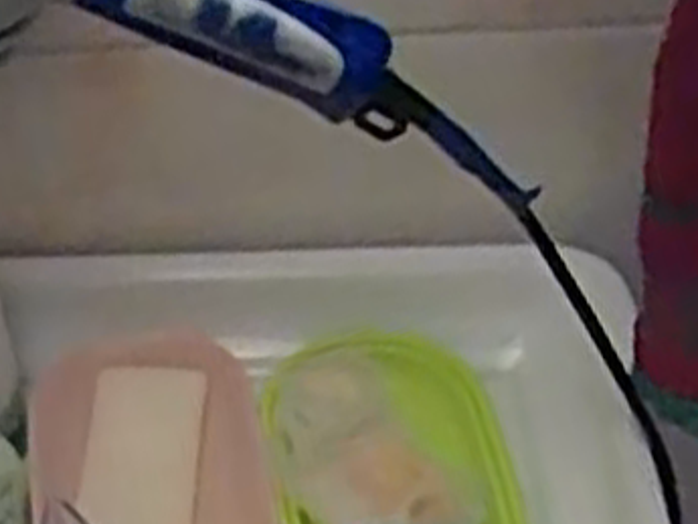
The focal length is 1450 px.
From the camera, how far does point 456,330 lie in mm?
730

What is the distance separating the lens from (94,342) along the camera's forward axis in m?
0.71

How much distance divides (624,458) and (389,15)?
0.22m

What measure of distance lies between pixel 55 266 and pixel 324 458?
7.51 inches

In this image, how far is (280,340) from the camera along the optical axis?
0.72 meters

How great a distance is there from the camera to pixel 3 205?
71.4 centimetres

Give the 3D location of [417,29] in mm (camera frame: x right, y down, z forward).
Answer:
(31, -107, 671)

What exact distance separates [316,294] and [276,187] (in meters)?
0.08

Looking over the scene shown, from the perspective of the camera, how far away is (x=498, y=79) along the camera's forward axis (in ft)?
2.30

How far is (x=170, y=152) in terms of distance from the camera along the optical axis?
0.73 m

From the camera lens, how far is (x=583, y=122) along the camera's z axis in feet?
2.39

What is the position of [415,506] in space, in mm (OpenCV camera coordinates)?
(28, 106, 648)

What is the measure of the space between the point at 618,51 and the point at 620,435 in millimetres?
180

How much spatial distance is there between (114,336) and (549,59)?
24.8 cm

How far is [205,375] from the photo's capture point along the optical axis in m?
0.71

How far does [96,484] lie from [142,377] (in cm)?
5.7

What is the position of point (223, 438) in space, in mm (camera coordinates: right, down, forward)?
(-60, 84, 697)

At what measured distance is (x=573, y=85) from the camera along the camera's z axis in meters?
0.71
